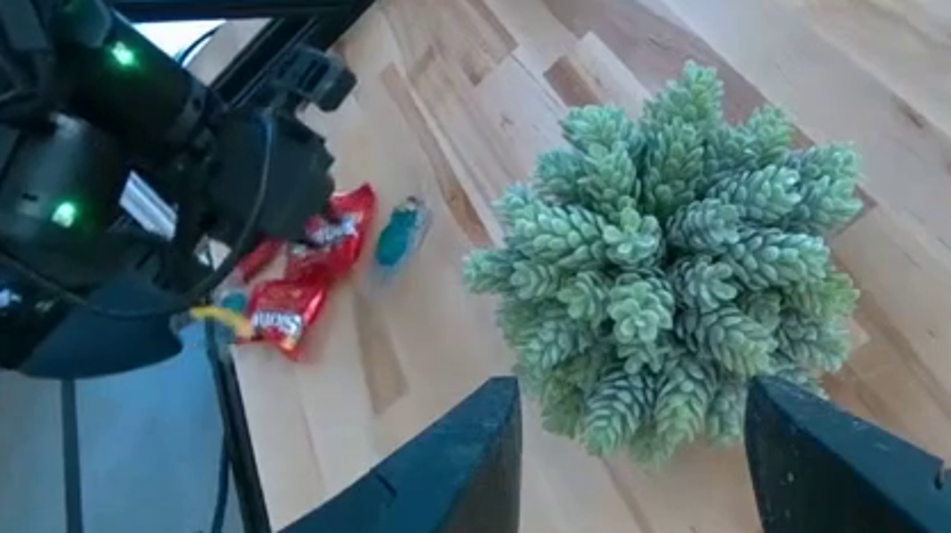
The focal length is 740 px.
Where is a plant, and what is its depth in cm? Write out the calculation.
Pixel: (676, 292)
Edge pixels: (515, 351), (857, 164)
Apparent size = sqrt((857 - 515)**2 + (351 - 164)**2) = 390 px
True size ~ 13.9 cm
Distance from the camera = focal length * true size / apparent size = 740 * 13.9 / 390 = 26.4 cm
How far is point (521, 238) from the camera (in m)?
0.26
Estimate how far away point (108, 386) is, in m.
2.31
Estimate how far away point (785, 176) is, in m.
0.25
